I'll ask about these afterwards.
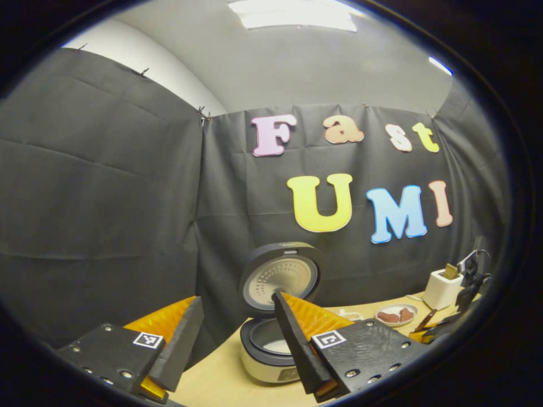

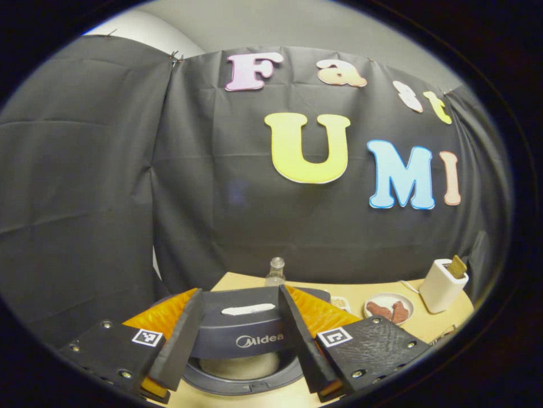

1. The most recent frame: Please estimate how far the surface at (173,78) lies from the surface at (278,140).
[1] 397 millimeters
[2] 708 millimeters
[2] 708 millimeters
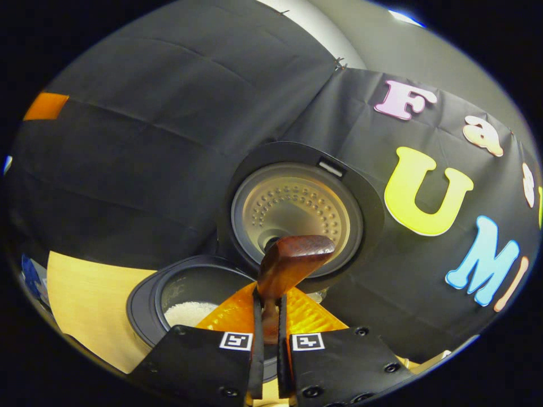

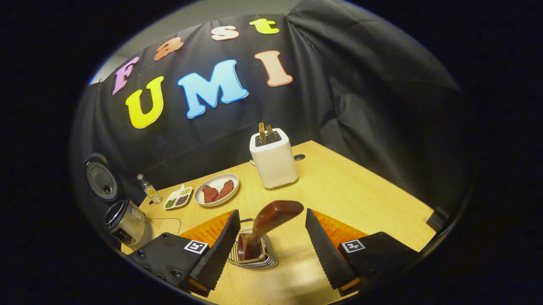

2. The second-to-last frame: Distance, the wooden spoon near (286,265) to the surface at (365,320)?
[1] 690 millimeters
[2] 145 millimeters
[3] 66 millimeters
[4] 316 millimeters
[1] 690 millimeters
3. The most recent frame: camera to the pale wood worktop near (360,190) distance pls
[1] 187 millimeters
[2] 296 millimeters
[2] 296 millimeters
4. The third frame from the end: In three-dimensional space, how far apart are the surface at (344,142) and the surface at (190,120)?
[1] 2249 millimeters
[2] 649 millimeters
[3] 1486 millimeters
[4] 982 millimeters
[2] 649 millimeters
